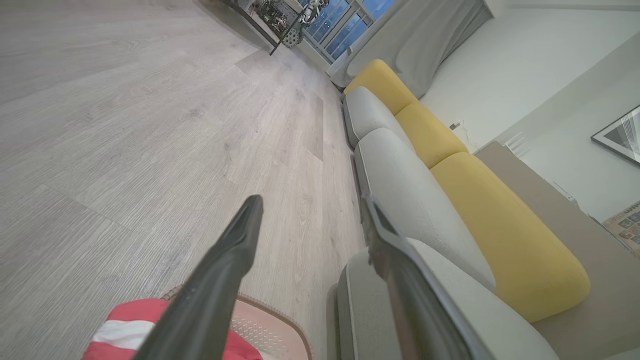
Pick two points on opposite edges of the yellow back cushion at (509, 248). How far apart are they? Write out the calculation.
True span ~ 110.1 cm
Opposite edges: (433, 167), (567, 309)
Apparent span = sqrt((567 - 433)**2 + (309 - 167)**2) = 195 px
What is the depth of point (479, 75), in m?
2.62
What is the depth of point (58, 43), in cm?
65.5
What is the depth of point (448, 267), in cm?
66.8
